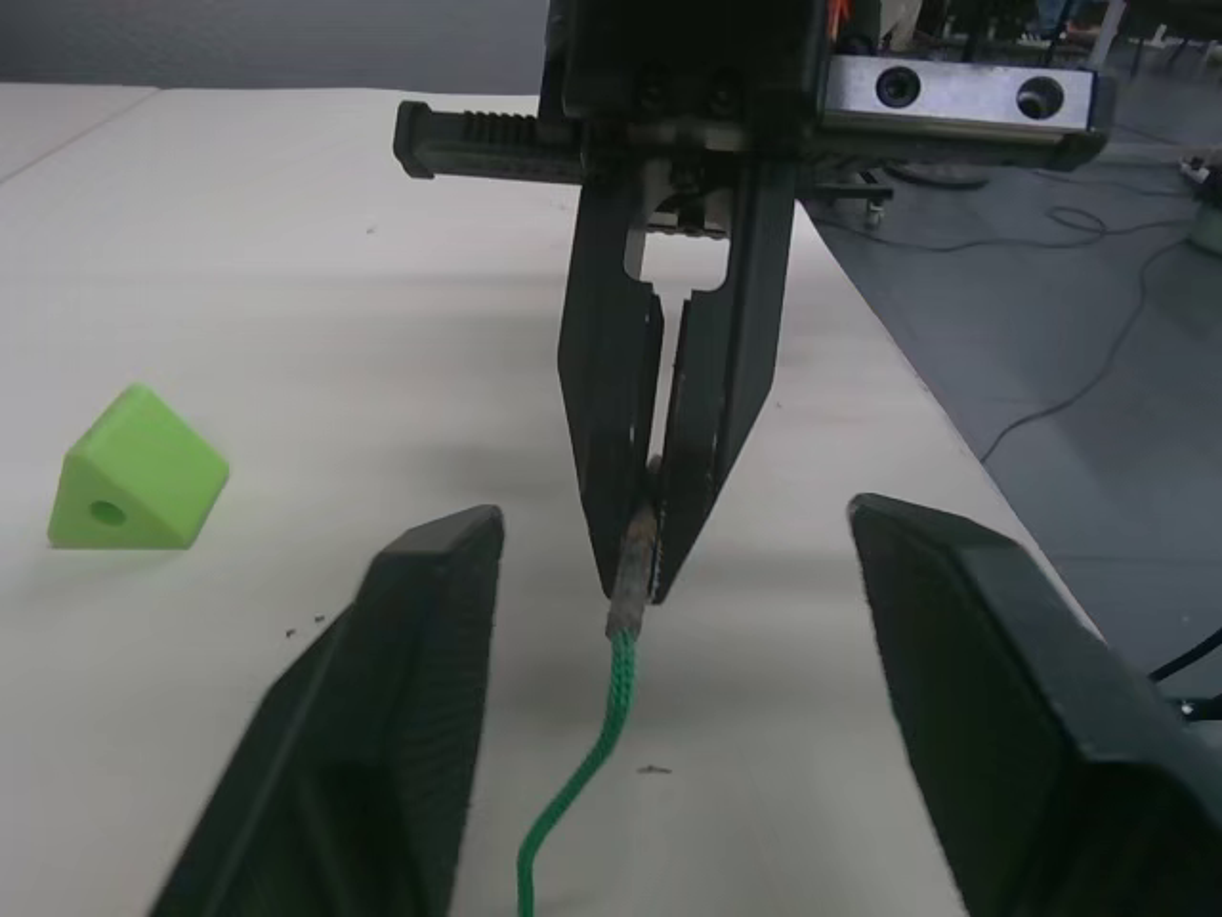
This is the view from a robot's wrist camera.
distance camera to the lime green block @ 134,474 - 16.8 cm
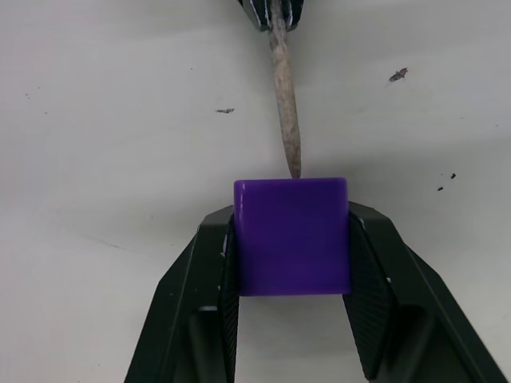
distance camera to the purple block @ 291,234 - 7.7 cm
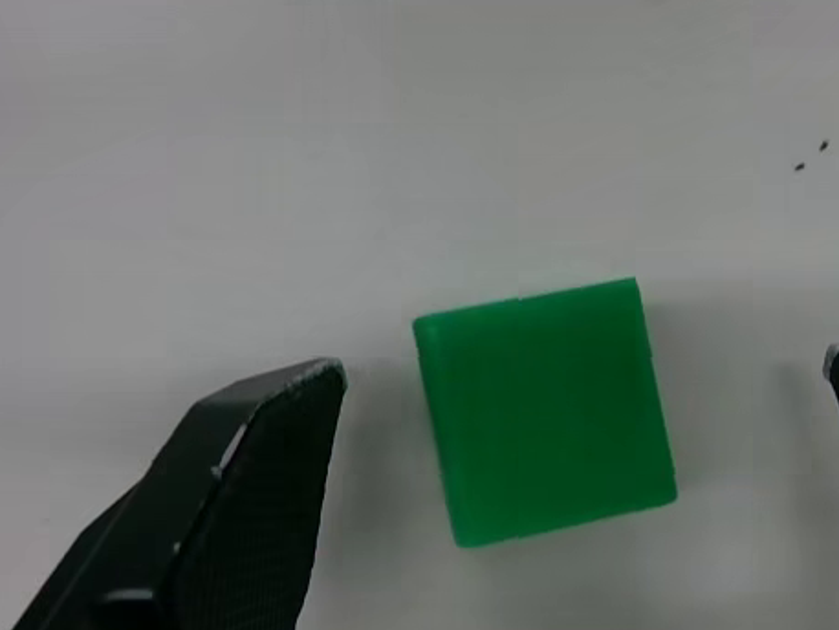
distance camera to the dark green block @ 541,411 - 8.9 cm
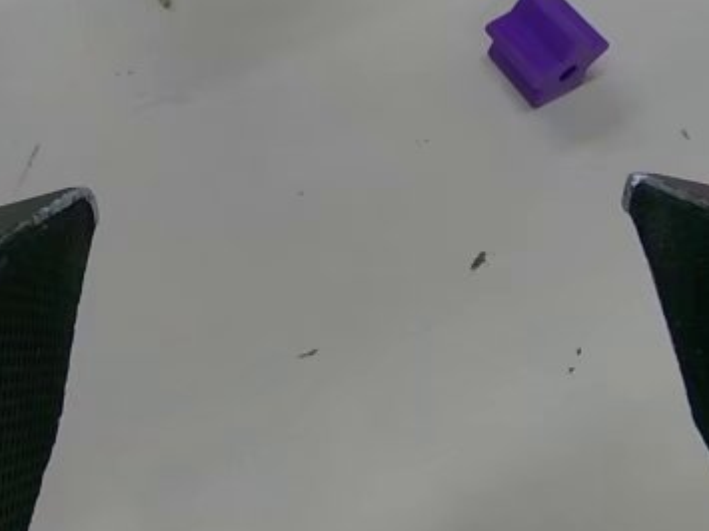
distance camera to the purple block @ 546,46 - 27.1 cm
